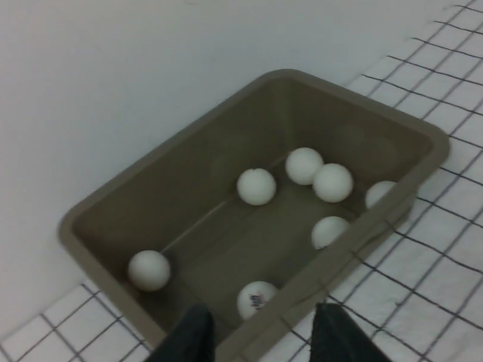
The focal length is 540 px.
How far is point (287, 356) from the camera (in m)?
0.47
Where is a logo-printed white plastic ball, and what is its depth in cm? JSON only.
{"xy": [259, 290], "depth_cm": 49.2}
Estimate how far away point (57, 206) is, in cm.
49.1
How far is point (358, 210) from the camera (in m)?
0.57
